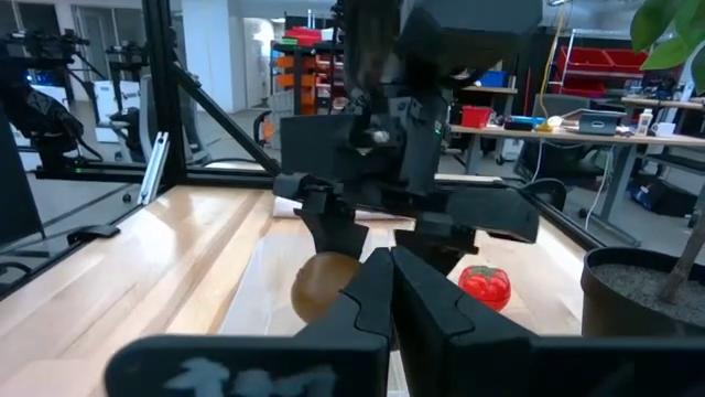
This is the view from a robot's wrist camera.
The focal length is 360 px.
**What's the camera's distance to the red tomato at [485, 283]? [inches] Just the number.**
14.3

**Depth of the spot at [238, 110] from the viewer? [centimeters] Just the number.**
469.0

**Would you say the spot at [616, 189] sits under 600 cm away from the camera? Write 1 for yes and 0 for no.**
1

